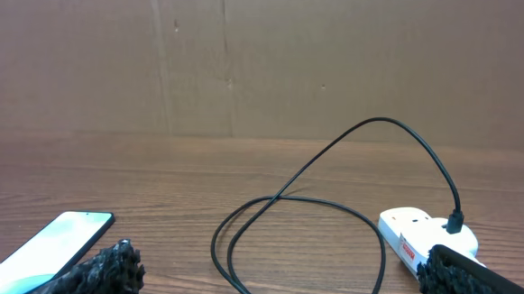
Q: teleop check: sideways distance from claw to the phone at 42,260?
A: 270mm to the left or so.
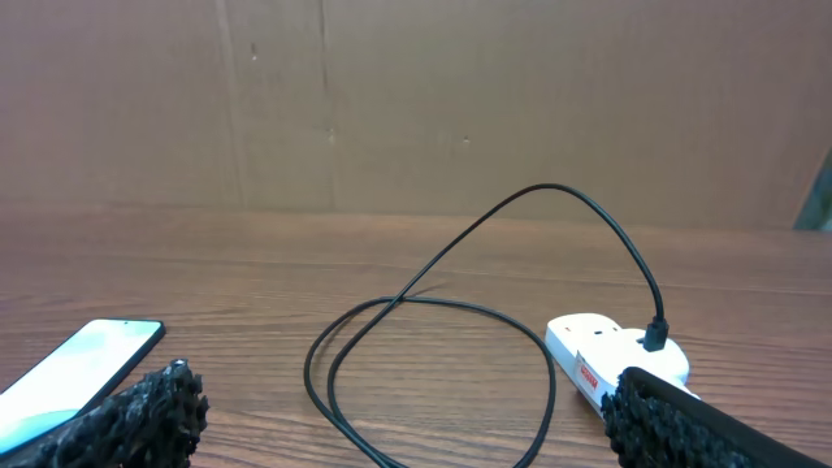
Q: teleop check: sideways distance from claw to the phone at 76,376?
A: 268mm to the left or so.
